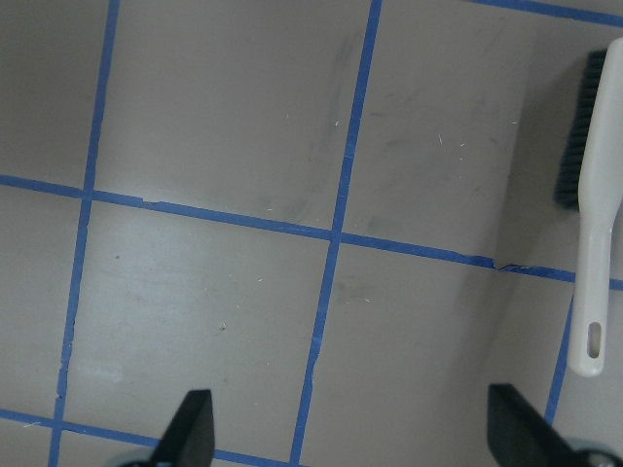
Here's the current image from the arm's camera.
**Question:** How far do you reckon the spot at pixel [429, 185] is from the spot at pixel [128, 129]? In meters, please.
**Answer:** About 0.291 meters, straight-line.

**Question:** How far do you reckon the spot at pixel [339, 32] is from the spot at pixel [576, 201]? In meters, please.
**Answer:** About 0.271 meters, straight-line.

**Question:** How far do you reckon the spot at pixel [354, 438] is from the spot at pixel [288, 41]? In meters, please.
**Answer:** About 0.390 meters, straight-line.

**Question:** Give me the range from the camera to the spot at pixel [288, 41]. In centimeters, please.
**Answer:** That's 41.9 centimeters.

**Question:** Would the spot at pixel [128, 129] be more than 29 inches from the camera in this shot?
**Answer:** No.

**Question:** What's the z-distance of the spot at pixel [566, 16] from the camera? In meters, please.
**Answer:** Roughly 0.408 meters.

